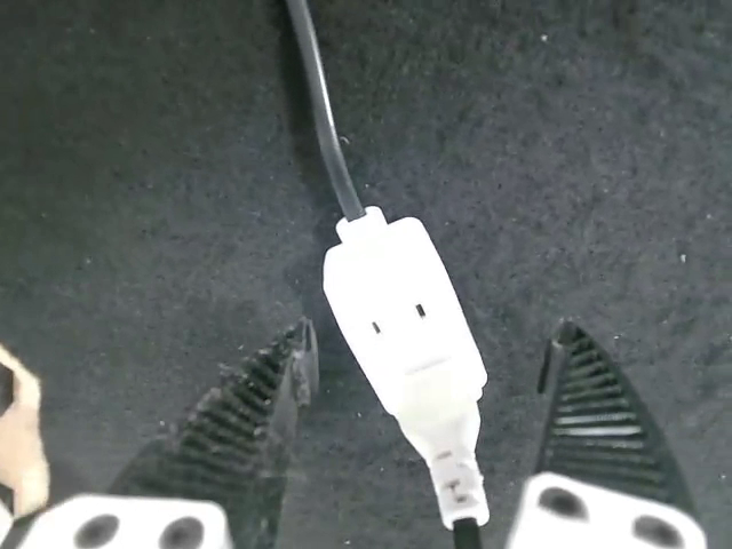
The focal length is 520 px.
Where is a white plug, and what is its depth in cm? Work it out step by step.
Location: (387, 286)
Opposite edges: (374, 388), (474, 344)
Size in the image = sqrt((474 - 374)^2 + (388 - 344)^2) = 109 px
Real size: about 2.8 cm
Distance = focal length * real size / size in the image = 520 * 2.8 / 109 = 13.4 cm
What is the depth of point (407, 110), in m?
0.125
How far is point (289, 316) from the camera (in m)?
0.149
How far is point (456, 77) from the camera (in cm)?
12.2
